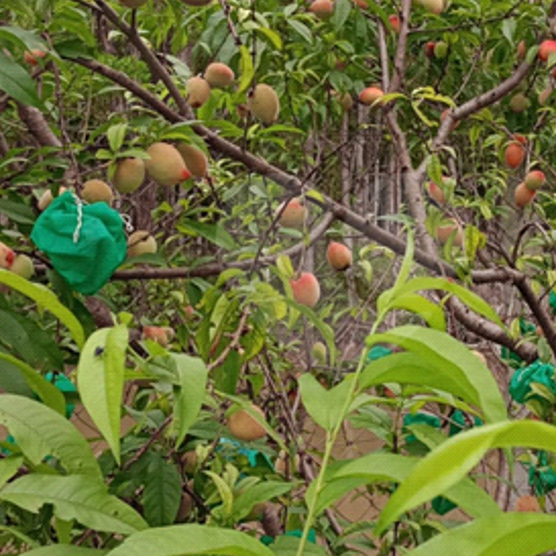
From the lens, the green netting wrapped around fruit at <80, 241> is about 1.2 m away.
